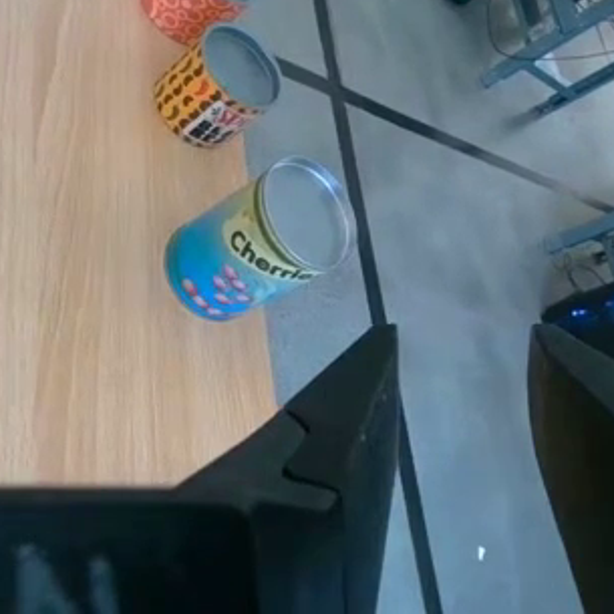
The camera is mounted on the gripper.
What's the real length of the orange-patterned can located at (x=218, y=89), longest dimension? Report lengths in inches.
3.2
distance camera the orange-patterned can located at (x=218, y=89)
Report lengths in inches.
15.8
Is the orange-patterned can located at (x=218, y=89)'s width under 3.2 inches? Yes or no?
Yes.
